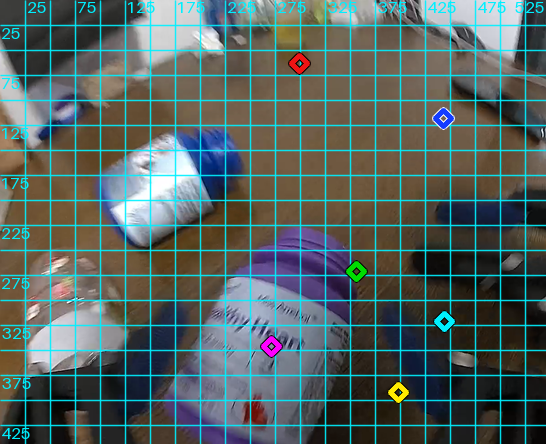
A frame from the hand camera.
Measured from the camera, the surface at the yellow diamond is 119 mm away.
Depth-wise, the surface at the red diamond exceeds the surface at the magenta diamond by 300 mm.
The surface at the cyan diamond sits 137 mm from the camera.
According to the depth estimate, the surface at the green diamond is 168 mm from the camera.
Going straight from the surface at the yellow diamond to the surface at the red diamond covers 432 mm.
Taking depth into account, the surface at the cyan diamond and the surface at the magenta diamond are 116 mm apart.
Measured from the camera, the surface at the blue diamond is 260 mm away.
